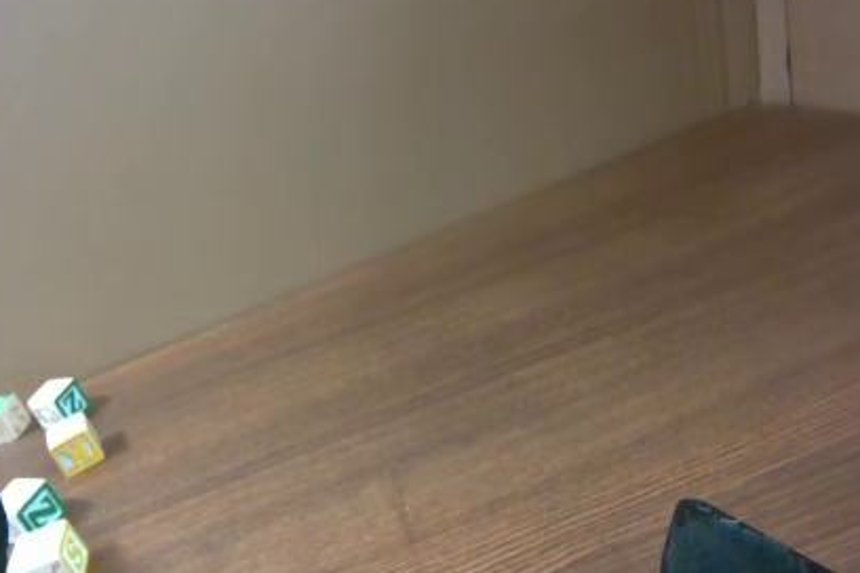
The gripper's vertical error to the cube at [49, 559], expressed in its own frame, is 22.1 centimeters down.
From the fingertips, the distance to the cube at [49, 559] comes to 33.7 centimeters.
